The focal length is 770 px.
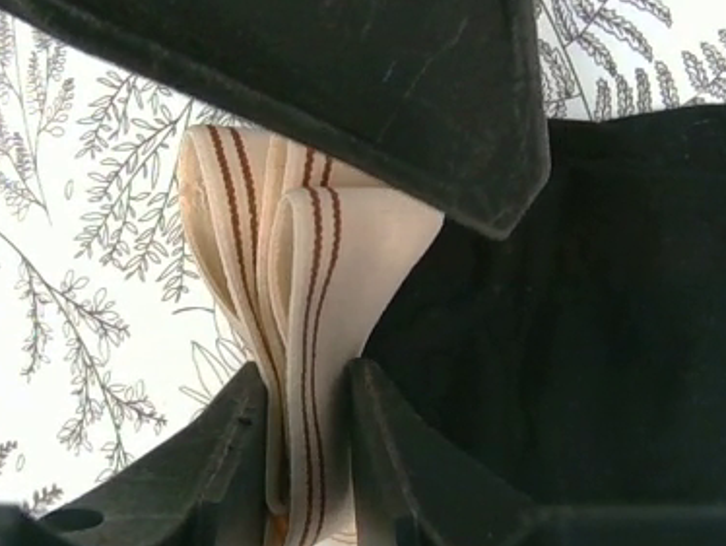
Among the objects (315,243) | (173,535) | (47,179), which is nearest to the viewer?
(173,535)

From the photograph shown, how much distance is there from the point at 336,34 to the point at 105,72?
0.143 metres

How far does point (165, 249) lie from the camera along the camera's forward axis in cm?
20.1

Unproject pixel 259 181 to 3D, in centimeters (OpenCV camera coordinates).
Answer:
(-1.8, -1.6, 13.1)

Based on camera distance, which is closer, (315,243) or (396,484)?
(396,484)

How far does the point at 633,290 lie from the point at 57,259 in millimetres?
152

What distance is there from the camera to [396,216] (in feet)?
0.442

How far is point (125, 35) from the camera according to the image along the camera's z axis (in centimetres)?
7.3

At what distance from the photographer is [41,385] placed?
212mm

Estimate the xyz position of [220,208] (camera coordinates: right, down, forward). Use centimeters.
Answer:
(-2.5, -1.1, 13.0)

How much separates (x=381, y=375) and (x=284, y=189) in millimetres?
36

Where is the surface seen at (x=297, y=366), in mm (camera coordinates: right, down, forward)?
(-11, 15, 124)

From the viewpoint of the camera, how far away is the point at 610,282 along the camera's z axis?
16.1 cm

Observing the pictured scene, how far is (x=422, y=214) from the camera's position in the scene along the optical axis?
138 millimetres

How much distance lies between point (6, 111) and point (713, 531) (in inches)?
8.99

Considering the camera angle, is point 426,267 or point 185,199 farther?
point 426,267

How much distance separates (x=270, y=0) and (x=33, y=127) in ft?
0.521

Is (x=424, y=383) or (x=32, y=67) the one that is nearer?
(x=424, y=383)

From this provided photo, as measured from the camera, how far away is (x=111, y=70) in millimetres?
208

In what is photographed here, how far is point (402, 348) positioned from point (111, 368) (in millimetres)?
85

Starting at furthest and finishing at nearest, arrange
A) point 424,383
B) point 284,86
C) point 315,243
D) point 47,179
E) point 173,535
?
point 47,179 > point 424,383 > point 315,243 > point 284,86 > point 173,535

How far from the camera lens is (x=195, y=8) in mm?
79

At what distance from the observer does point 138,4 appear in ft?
0.247
